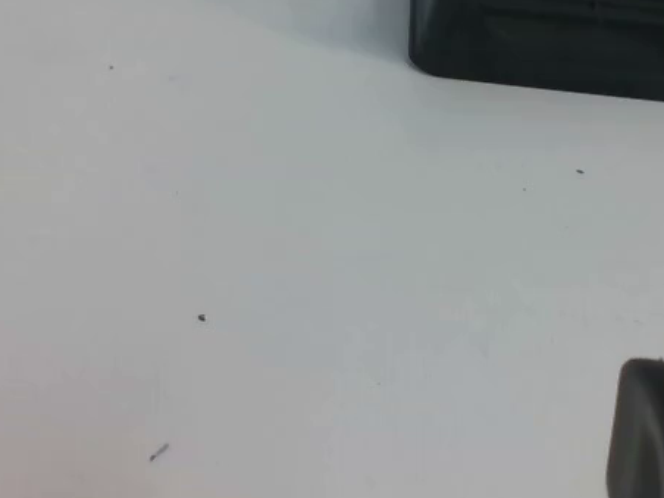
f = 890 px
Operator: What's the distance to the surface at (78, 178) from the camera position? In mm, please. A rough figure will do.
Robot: 341 mm
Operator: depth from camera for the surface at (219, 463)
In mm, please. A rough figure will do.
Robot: 257 mm
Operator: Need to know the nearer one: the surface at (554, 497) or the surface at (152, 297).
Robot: the surface at (554, 497)
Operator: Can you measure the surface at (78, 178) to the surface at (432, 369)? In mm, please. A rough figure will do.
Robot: 155 mm
